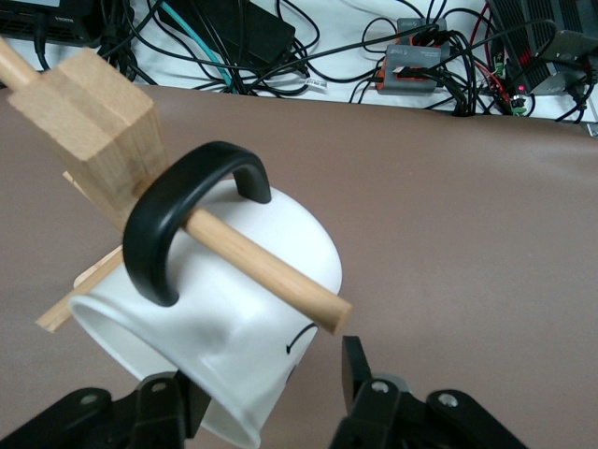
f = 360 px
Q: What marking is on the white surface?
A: It has a thin, dark curved line on it.
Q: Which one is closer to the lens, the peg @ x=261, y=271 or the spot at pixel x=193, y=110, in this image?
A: The peg @ x=261, y=271 and the spot at pixel x=193, y=110 differ in depth, and the closer of them is the peg @ x=261, y=271.
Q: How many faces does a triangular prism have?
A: Five faces
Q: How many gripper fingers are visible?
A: Two
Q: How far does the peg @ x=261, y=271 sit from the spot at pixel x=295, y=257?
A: The segment joining the spot at pixel x=295, y=257 and the peg @ x=261, y=271 has a length of 4.2 cm.
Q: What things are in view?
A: Mug, wooden rack with pegs, gripper, cables, electronic boxes
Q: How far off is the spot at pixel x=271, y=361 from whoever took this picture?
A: Seen from the camera, the spot at pixel x=271, y=361 lies at a depth of 13.6 cm.
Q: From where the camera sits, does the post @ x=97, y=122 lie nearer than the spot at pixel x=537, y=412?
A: yes
